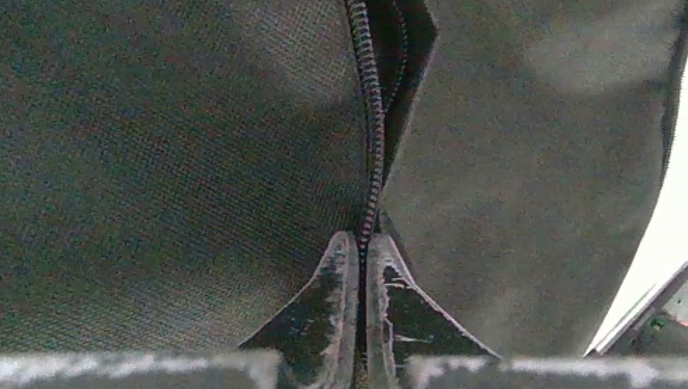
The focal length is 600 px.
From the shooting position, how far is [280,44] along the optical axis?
0.153 meters

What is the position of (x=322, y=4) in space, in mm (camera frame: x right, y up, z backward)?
(-6, 50, -158)

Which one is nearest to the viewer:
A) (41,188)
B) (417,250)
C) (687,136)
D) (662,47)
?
(41,188)

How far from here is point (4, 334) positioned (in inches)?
5.48

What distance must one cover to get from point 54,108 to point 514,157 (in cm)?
18.1

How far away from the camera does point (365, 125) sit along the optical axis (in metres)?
0.169

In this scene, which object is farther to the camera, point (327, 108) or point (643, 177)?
point (643, 177)

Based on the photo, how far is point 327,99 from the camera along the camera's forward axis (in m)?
0.162

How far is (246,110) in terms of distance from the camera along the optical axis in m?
0.153

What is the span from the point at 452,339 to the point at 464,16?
0.526ft

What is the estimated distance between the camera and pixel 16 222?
0.136 m

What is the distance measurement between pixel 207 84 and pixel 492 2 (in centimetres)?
12.8

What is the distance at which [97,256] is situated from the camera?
0.144m

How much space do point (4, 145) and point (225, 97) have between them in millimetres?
49

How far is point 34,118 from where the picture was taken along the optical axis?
13.3 cm

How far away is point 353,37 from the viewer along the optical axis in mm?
164

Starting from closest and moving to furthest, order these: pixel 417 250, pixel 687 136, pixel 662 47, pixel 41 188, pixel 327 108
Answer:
pixel 41 188 → pixel 327 108 → pixel 417 250 → pixel 662 47 → pixel 687 136

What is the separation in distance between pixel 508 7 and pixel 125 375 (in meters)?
0.226

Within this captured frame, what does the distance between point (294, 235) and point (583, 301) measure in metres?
0.195

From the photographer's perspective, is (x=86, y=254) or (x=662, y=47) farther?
(x=662, y=47)

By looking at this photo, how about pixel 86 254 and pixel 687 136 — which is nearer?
pixel 86 254

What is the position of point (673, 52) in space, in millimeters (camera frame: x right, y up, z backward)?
(162, 70, -286)

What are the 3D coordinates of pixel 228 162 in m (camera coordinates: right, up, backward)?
(-0.029, 0.008, -0.154)
